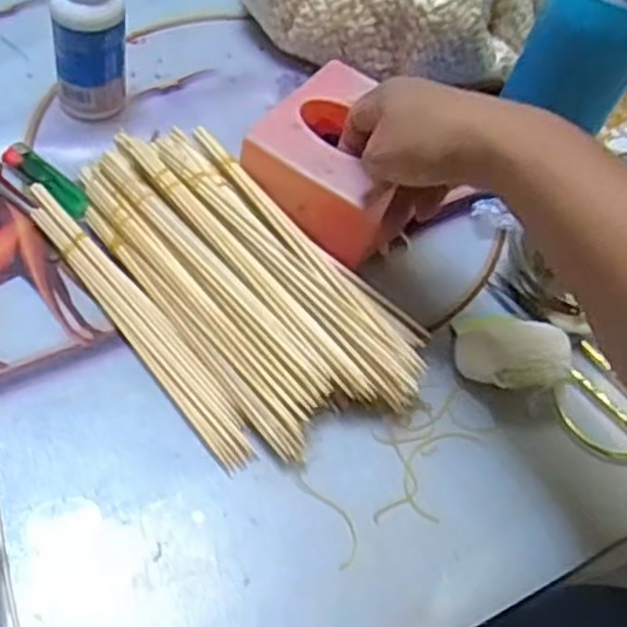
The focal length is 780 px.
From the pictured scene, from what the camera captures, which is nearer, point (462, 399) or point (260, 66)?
point (462, 399)

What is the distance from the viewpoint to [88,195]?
0.583 meters

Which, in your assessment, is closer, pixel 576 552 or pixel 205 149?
pixel 576 552

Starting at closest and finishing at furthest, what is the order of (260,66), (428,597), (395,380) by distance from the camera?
(428,597), (395,380), (260,66)

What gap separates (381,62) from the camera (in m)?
0.717

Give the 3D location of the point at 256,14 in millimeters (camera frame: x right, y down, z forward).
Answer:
(-54, -269, 732)

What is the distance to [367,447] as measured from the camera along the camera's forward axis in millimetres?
517

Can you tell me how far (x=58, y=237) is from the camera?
56.1 cm

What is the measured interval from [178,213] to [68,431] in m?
0.177

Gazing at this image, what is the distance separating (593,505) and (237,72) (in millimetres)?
466

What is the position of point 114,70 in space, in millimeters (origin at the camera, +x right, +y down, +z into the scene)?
(-161, -195, 630)

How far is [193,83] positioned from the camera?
2.345 ft

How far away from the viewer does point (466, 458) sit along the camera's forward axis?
1.726ft

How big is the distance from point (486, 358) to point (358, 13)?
12.97 inches

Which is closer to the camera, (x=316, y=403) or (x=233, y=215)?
(x=316, y=403)

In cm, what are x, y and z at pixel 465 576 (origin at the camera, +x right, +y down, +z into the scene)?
(9.0, 15.9, 47.6)

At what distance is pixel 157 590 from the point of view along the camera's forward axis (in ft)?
1.422

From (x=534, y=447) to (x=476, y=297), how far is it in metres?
0.131

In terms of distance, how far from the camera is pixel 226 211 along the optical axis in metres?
0.558

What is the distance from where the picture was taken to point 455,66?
27.80 inches

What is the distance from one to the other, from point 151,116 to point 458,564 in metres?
0.439

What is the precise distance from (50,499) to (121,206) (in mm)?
226

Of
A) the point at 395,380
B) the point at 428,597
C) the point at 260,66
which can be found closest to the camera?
the point at 428,597
